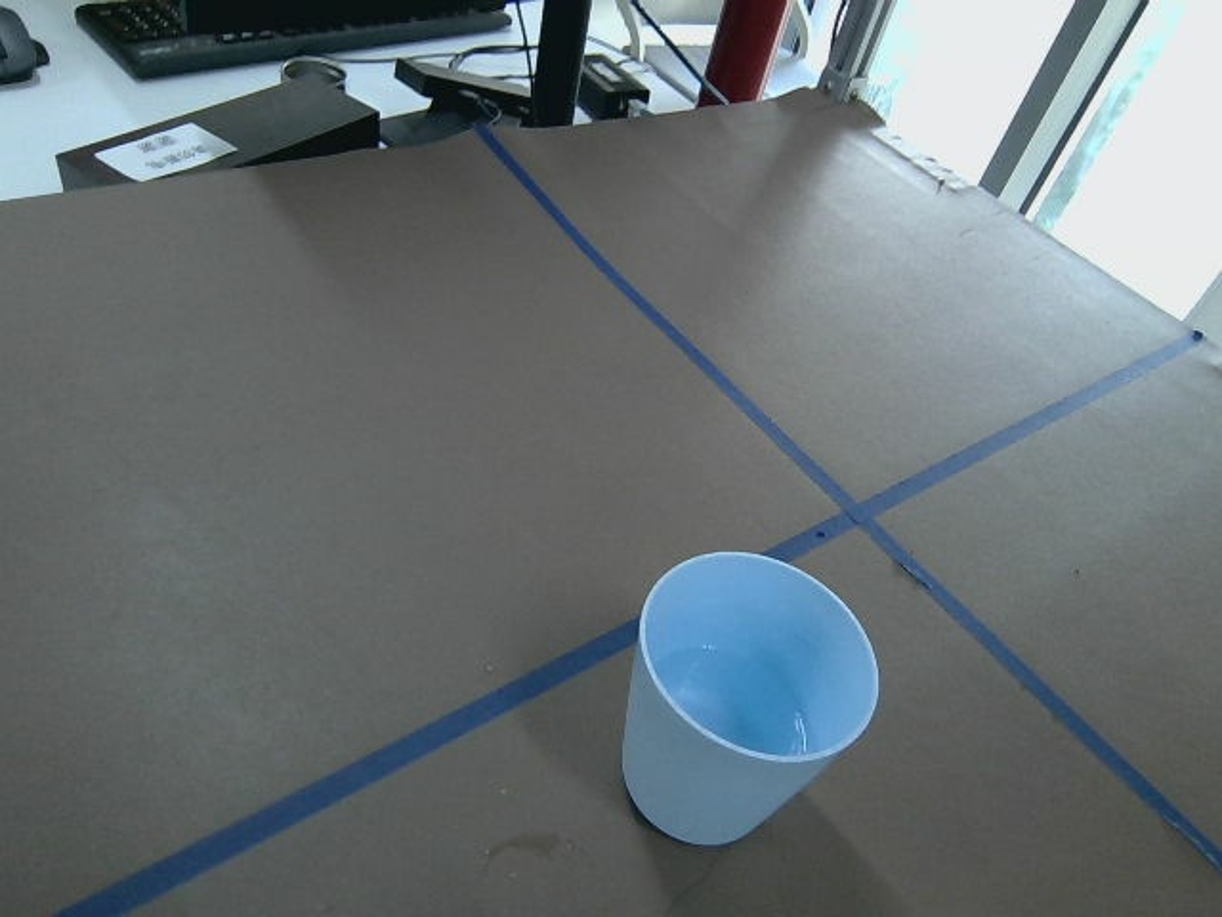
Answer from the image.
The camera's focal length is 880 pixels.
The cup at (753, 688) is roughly 7.4cm across.
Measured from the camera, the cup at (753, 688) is 33.7cm away.
